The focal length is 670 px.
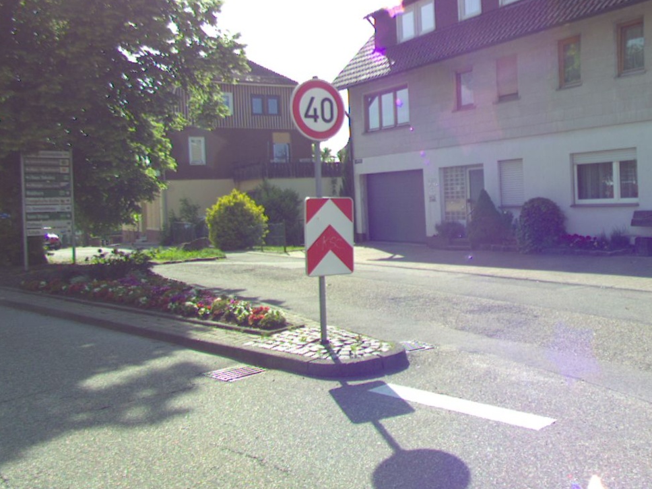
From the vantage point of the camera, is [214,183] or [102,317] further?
[214,183]

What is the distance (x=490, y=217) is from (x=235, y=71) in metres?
7.55

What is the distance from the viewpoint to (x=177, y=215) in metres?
46.2

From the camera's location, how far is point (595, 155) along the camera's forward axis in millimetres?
15213

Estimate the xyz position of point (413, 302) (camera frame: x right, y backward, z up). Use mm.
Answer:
(1387, -10524, -877)

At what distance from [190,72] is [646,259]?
10845 millimetres

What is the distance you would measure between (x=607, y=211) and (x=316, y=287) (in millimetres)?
7102

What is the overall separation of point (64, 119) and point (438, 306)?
1006 cm

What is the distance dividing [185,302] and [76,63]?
25.9ft

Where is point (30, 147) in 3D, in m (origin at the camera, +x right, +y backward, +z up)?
(-5.98, -15.03, 1.98)

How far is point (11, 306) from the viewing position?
12.1 meters

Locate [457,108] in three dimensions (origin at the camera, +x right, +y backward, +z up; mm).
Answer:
(3925, -19576, 3934)

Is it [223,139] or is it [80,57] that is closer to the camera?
[80,57]

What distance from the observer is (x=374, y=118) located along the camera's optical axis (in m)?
24.6

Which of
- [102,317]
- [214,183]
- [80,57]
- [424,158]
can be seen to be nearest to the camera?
[102,317]

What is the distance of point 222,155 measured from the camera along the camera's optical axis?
4721cm

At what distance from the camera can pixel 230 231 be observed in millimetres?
28575

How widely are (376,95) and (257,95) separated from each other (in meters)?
26.1

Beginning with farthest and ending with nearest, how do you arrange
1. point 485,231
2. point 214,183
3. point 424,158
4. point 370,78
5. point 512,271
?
point 214,183 → point 370,78 → point 424,158 → point 485,231 → point 512,271

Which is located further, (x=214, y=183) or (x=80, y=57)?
(x=214, y=183)

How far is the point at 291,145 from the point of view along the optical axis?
162ft

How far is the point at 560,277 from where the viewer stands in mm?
11979

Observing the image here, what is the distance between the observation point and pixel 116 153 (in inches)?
701
